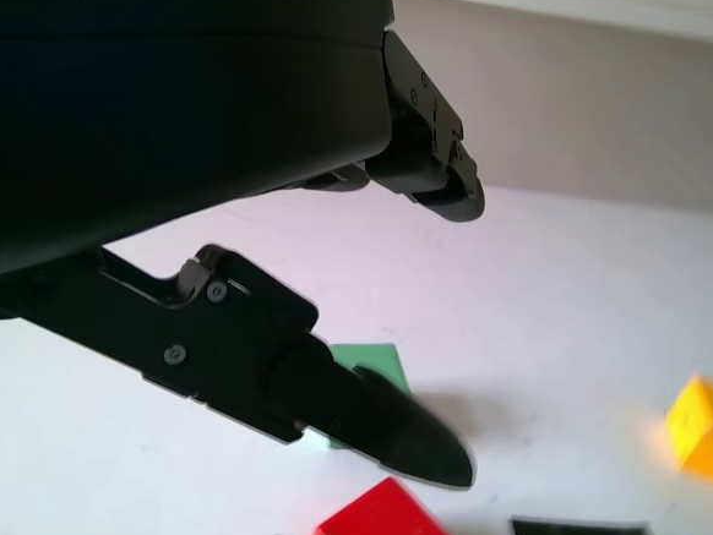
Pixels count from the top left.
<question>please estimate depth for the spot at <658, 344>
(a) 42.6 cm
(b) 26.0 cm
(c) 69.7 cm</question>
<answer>a</answer>
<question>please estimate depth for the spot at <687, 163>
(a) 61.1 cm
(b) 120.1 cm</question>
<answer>a</answer>
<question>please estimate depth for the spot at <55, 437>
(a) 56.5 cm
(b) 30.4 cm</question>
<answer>b</answer>
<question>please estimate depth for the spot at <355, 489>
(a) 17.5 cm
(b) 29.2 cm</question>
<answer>b</answer>
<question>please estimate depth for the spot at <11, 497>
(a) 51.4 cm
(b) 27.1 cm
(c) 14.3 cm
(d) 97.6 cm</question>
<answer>b</answer>
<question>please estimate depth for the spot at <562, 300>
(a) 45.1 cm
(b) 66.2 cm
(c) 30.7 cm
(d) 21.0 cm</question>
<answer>a</answer>
